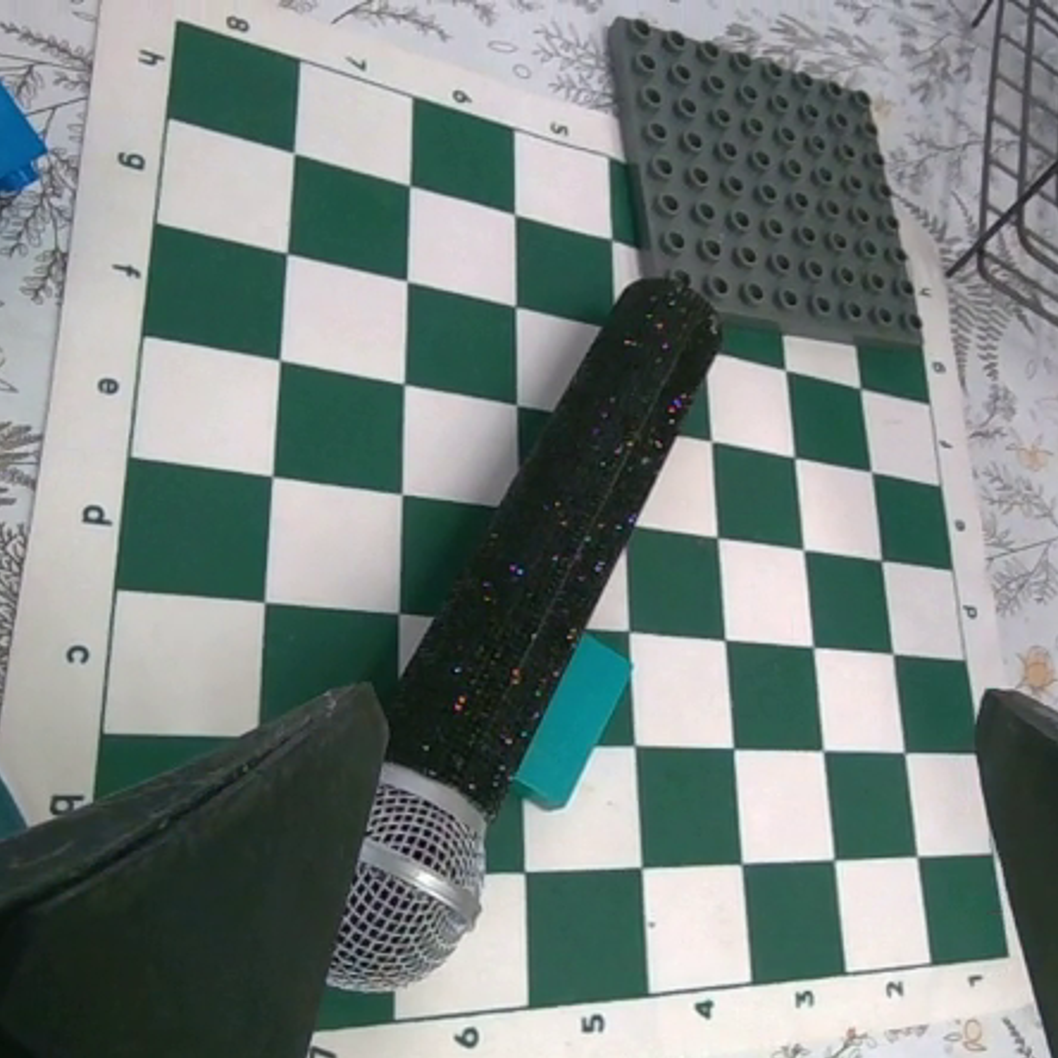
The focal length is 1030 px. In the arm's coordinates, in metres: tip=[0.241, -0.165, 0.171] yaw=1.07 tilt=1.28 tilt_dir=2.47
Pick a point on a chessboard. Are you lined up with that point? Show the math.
Chessboard: pixel (356, 263)
Going straight down, the gripper lands at: (440, 810)
Offset right in the image ≈ -0.031 m
Offset up in the image ≈ 0.173 m
Image right, in the arm's axes = (cos(yaw), sin(yaw)) = (cos(1.07), sin(1.07)) = (0.480, 0.877)
Image up, in the arm's axes = (-sin(yaw), cos(yaw)) = (-0.877, 0.480)
Move = offset right × image right + offset up × image up = -0.031 × (0.480, 0.877) + 0.173 × (-0.877, 0.480) = (-0.167, 0.056) m
New position = tip + move = (0.241, -0.165) + (-0.167, 0.056) = (0.074, -0.109) m
Distance to move = √((-0.167)² + 0.056²) = 0.176 m
Lined up (within 0.02 m)? 0.176 ≥ 0.02, so no
